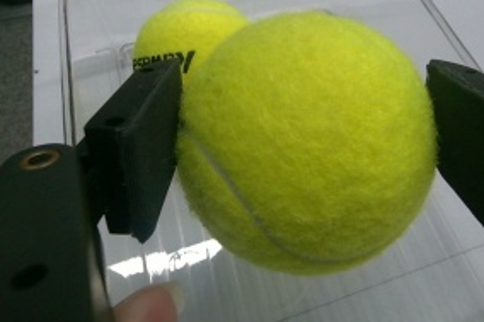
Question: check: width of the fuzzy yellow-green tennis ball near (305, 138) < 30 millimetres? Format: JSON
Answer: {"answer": false}

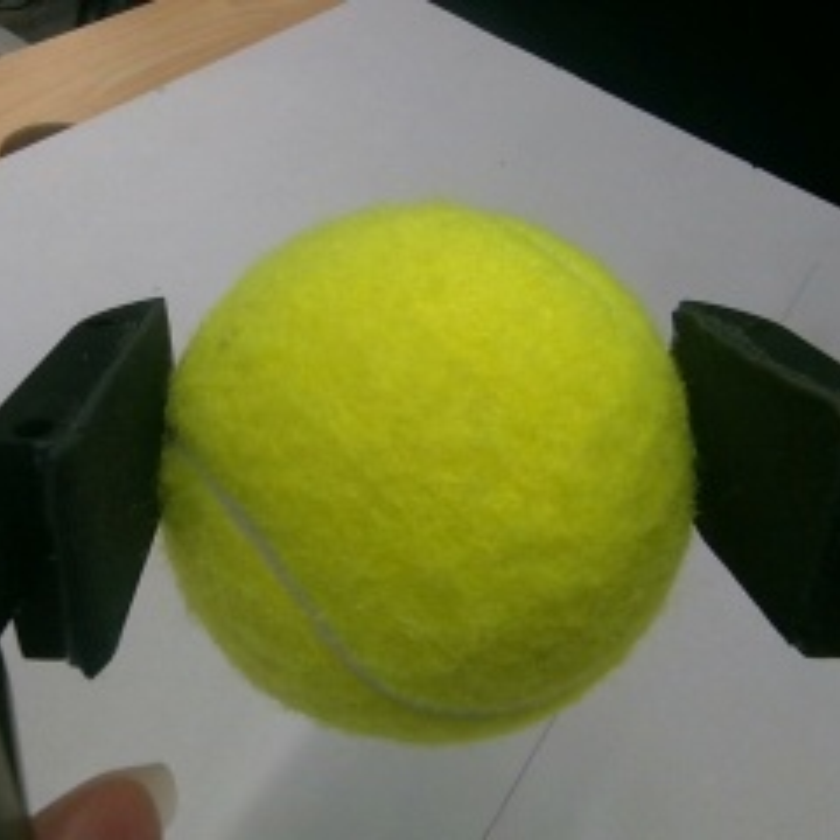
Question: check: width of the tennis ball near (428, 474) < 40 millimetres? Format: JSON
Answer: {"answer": false}

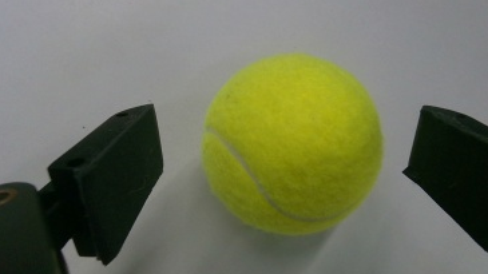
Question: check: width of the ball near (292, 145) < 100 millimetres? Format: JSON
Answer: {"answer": true}

